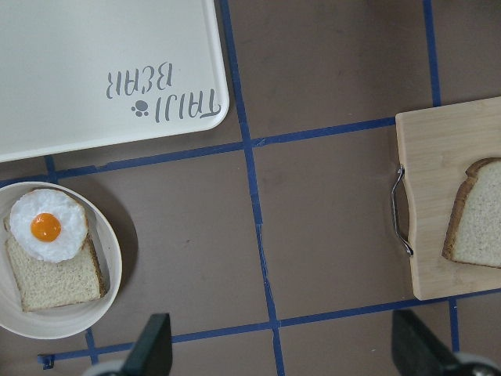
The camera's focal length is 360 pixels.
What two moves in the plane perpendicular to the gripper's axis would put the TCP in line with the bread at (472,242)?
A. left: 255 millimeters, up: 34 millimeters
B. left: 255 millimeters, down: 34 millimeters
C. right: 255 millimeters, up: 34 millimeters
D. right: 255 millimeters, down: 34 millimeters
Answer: D.
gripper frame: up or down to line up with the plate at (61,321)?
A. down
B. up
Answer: A.
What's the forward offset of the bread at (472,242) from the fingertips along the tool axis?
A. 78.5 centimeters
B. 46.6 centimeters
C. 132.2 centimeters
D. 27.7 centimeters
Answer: D.
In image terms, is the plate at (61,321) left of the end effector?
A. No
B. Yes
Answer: B.
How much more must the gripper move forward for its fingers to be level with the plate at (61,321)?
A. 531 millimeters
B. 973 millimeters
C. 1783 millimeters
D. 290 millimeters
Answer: D.
